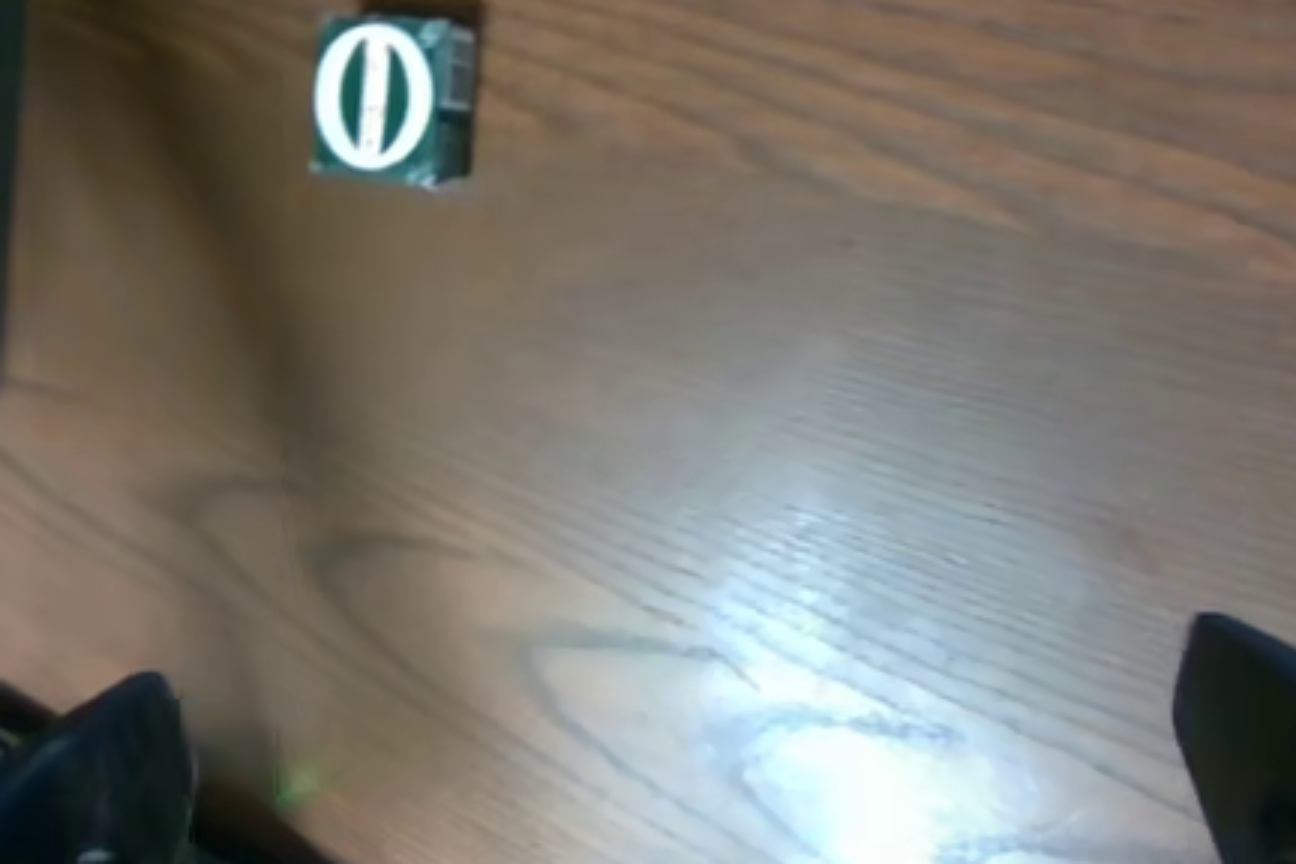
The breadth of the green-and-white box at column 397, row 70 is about 67 mm.
